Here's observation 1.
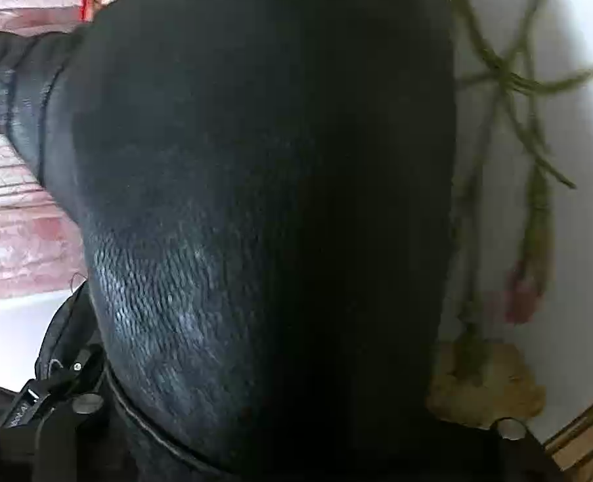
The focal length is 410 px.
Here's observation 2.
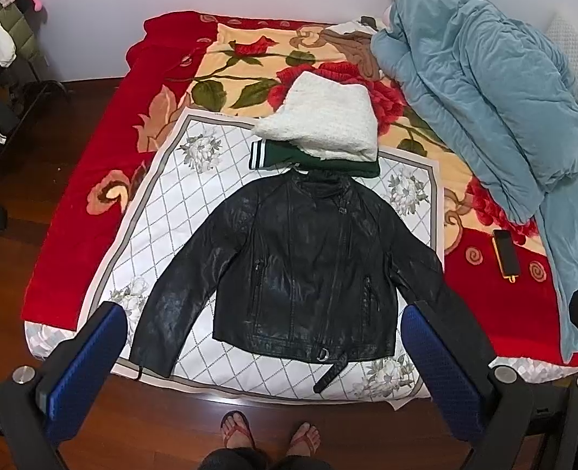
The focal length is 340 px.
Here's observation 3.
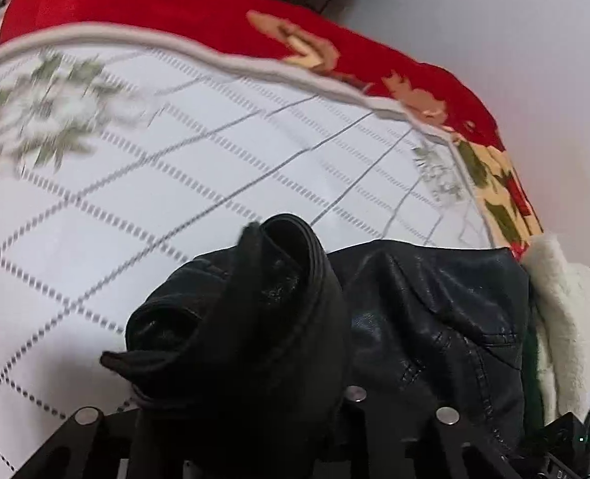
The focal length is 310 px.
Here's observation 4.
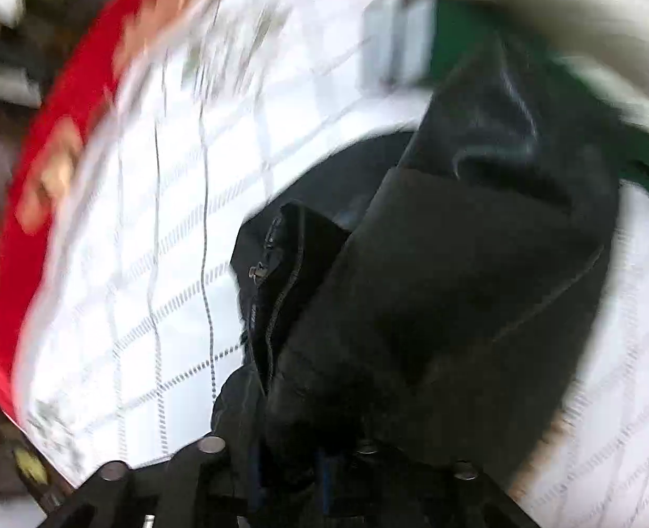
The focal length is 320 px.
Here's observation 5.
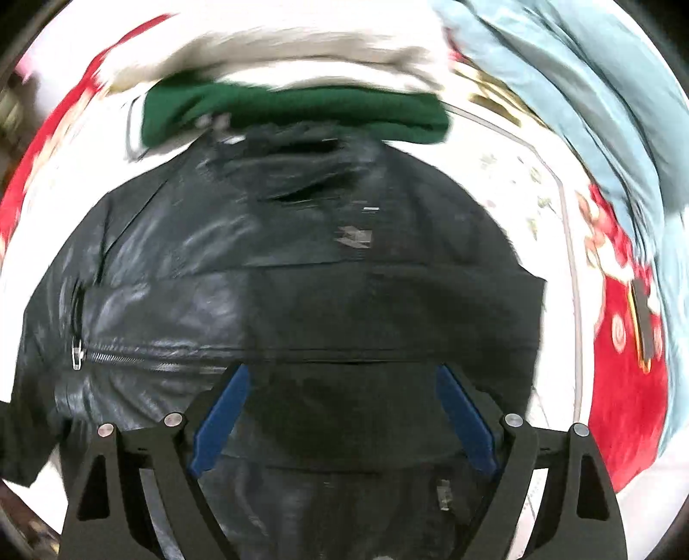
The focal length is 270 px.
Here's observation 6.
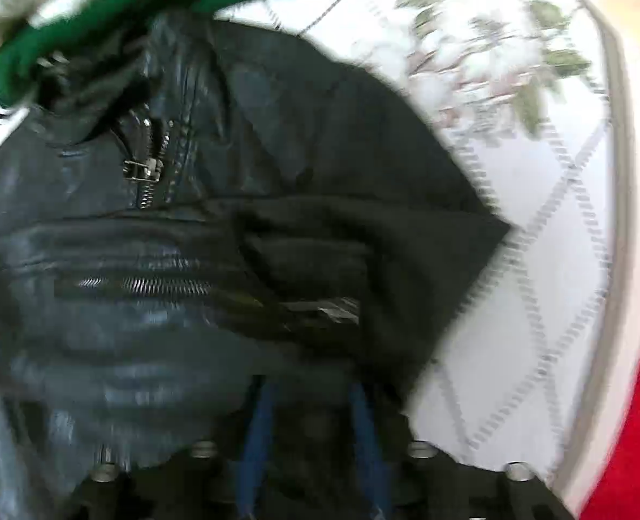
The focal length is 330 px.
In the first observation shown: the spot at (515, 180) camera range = 0.094 meters
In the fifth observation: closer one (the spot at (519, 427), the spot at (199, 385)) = the spot at (519, 427)
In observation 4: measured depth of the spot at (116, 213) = 0.247 meters
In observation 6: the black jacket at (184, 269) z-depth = 0.128 meters
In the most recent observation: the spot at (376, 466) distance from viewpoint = 0.068 meters
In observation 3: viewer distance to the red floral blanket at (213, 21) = 0.321 meters
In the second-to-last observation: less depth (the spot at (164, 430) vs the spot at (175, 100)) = the spot at (164, 430)
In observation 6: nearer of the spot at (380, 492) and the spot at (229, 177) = the spot at (380, 492)
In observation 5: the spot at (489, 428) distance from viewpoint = 0.066 meters
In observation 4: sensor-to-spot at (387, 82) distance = 0.194 meters
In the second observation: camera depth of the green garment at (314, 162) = 0.872 meters
